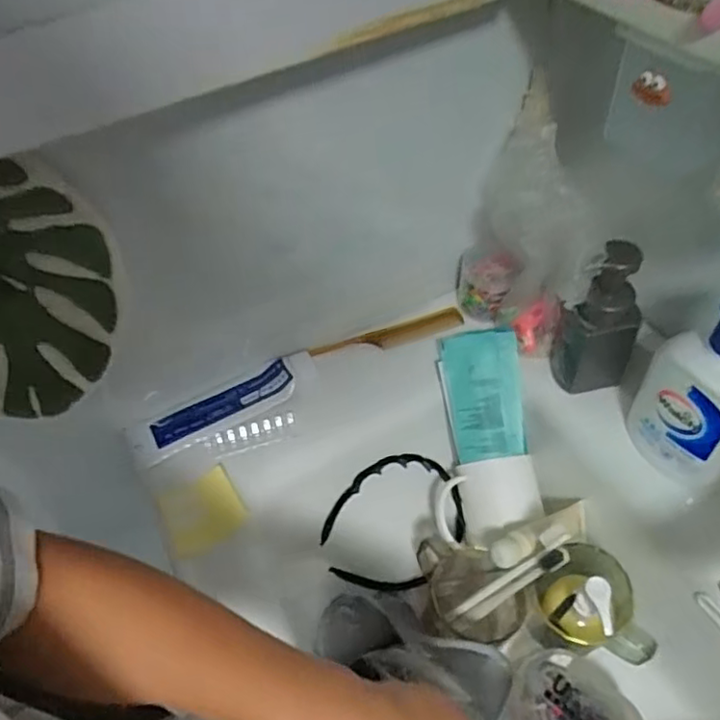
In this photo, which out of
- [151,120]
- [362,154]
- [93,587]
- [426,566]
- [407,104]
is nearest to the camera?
[93,587]

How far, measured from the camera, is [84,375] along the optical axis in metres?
0.53

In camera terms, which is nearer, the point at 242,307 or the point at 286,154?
the point at 286,154

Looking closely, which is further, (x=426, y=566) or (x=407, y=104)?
(x=426, y=566)

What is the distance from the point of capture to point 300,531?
2.040 ft

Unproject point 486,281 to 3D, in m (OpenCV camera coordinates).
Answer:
(0.132, -0.082, 0.649)

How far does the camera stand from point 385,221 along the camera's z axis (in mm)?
680

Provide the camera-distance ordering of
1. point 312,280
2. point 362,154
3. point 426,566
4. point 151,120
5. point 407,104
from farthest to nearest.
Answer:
point 312,280 > point 426,566 > point 362,154 > point 407,104 > point 151,120

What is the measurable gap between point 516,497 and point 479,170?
331 mm

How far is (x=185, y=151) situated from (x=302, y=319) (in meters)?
0.31

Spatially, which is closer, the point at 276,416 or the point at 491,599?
the point at 491,599

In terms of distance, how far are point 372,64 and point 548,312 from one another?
0.30 meters

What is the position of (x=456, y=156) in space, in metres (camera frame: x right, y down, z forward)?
(0.094, -0.198, 0.606)

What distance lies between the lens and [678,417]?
51.2cm

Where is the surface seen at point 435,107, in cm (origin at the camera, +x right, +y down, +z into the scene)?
(6.5, -21.6, 53.3)

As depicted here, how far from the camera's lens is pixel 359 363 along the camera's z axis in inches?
26.94

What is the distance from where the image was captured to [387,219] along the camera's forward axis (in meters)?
0.68

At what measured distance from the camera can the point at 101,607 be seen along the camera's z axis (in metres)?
0.32

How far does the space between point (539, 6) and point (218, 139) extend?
0.26 metres

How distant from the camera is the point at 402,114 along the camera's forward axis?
0.53 m

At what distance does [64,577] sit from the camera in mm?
319

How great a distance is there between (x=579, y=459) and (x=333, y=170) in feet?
1.21

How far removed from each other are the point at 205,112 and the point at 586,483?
48.3 centimetres
